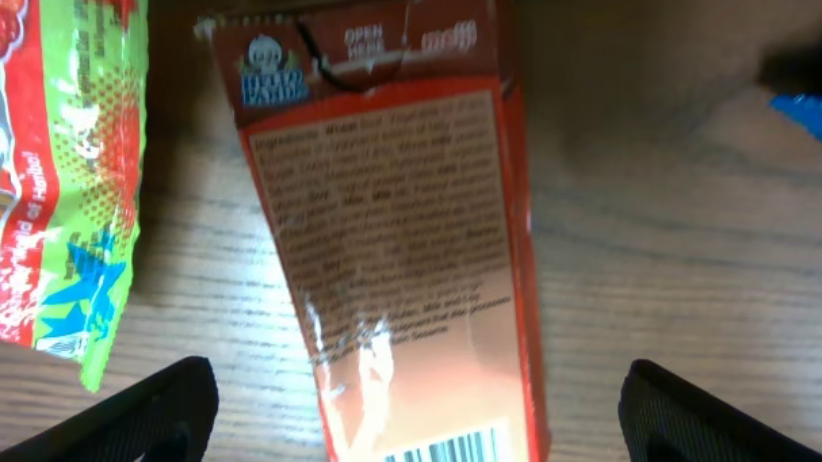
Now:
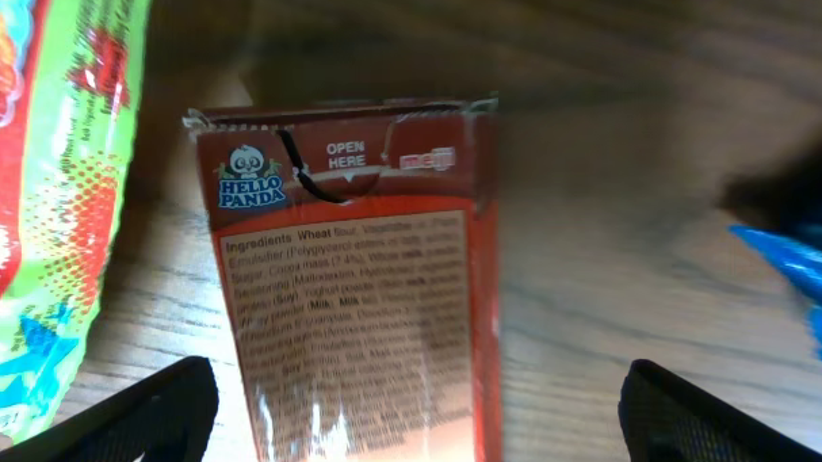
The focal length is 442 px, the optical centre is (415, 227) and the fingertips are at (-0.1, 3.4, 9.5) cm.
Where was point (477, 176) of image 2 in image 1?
[500, 53]
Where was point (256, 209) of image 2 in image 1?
[280, 104]
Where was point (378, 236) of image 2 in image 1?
[405, 124]
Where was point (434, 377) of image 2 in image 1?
[472, 265]
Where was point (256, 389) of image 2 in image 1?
[300, 286]
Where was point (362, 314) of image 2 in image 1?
[396, 207]
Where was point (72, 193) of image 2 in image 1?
[96, 114]
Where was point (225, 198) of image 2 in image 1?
[248, 93]
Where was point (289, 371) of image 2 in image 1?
[329, 268]
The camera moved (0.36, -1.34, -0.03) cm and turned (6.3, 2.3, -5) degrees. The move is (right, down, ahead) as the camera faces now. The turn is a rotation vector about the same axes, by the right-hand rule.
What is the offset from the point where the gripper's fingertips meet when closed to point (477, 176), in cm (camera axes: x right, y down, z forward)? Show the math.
In image 1: (500, 53)
Lens distortion: small
Without the rotation = (500, 53) rotated by (-6.3, -2.3, 5) degrees = (491, 115)
Parallax in y = 115 − 176 = -61 px
Pixels from centre = 115 − 227 = -112 px
Depth = (focal length × move down − pixels from centre × move ahead) ÷ parallax = (442 × (-1.34) − (-112) × (-0.03)) ÷ (-61) = (-592.28 − 3.36) ÷ (-61) = -595.64 ÷ (-61) = 9.8 cm
Right of the camera = (x − centre x) × depth ÷ focal length = (477 − 415) × 9.8 ÷ 442 = 1.4 cm
Down from the camera = (y − centre y) × depth ÷ focal length = (176 − 227) × 9.8 ÷ 442 = -1.1 cm
Offset = (right, down, depth) − fingertips = (1.4, -1.1, 9.8) − (-0.1, 3.4, 9.5) = (1.5, -4.5, 0.3) cm
Between the fingers? no
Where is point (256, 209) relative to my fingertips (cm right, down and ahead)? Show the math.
In image 1: (280, 104)
Lens distortion: small
Without the rotation = (280, 104) rotated by (-6.3, -2.3, 5) degrees = (273, 142)
Parallax in y = 142 − 209 = -67 px
Pixels from centre = 142 − 227 = -85 px
Depth = (focal length × move down − pixels from centre × move ahead) ÷ parallax = (442 × (-1.34) − (-85) × (-0.03)) ÷ (-67) = (-592.28 − 2.55) ÷ (-67) = -594.83 ÷ (-67) = 8.9 cm
Right of the camera = (x − centre x) × depth ÷ focal length = (256 − 415) × 8.9 ÷ 442 = -3.2 cm
Down from the camera = (y − centre y) × depth ÷ focal length = (209 − 227) × 8.9 ÷ 442 = -0.4 cm
Offset = (right, down, depth) − fingertips = (-3.2, -0.4, 8.9) − (-0.1, 3.4, 9.5) = (-3.1, -3.8, -0.6) cm
Between the fingers? no
